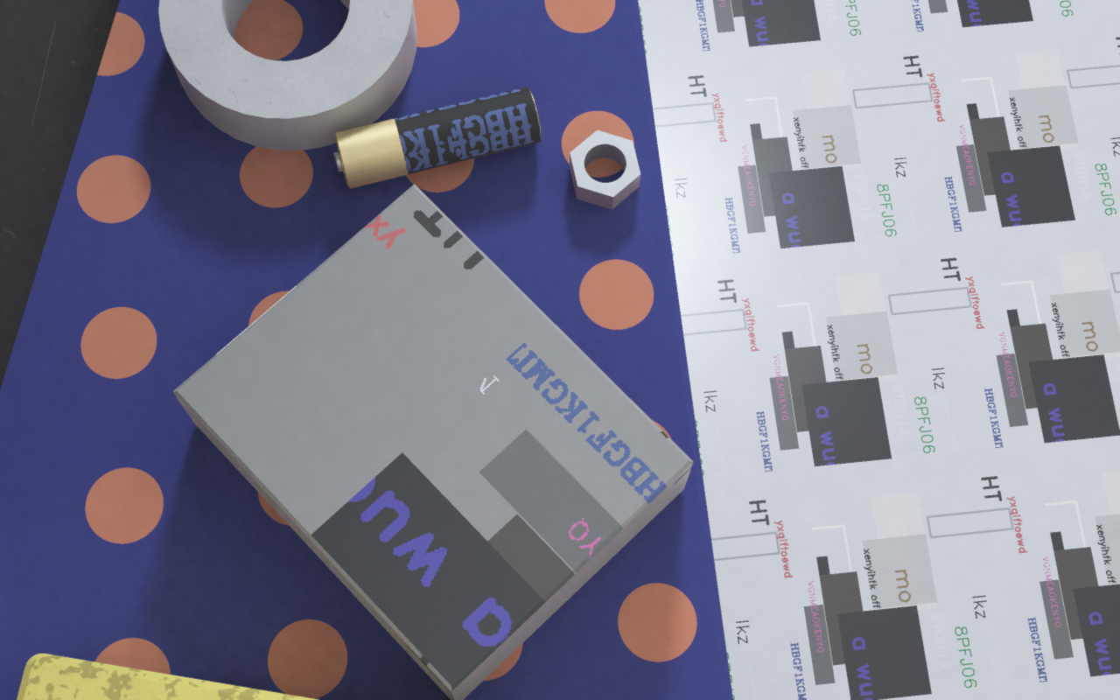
<question>How far is the battery at (x=437, y=137) to the nut at (x=605, y=150)? A rough figure will do.</question>
<answer>4 centimetres</answer>
<question>Guess how far the surface at (x=1032, y=187) is from the lens. A rough figure will do.</question>
<answer>127 centimetres</answer>
<question>Say the depth of the battery at (x=437, y=137). A rough figure will do.</question>
<answer>44 centimetres</answer>
<question>How far away does the nut at (x=605, y=150) sit from the point where this was shot? A rough figure will do.</question>
<answer>44 centimetres</answer>
<question>From the camera, how far is the box at (x=436, y=441)? A rough figure will do.</question>
<answer>40 centimetres</answer>
<question>How far away from the viewer does the surface at (x=416, y=403) sit? A rough figure will do.</question>
<answer>40 centimetres</answer>
